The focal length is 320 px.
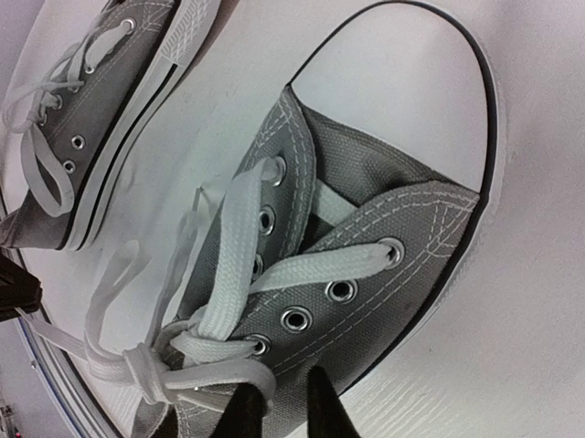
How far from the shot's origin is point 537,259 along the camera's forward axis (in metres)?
0.096

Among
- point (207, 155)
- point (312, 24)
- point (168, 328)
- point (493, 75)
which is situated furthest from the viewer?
point (207, 155)

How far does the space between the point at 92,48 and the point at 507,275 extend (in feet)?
0.741

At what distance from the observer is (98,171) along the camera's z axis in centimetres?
17.9

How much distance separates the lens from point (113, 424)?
223mm

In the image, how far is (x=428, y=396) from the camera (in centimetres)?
11.3

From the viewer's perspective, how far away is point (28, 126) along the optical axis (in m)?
0.141

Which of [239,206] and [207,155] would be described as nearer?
[239,206]

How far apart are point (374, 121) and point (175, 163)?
128mm

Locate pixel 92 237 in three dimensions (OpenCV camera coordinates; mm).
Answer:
(-146, 14, 208)

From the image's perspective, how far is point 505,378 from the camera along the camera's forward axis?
99mm

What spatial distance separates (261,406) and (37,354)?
35.5cm

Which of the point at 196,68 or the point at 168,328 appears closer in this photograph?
the point at 168,328

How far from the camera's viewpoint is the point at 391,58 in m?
0.080

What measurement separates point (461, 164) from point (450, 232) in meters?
0.019

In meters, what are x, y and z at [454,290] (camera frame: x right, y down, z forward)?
(0.067, 0.028, 0.111)

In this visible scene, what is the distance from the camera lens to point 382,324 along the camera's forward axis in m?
0.089

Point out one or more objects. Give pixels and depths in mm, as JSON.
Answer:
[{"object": "shoe", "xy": [384, 237], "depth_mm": 81}]
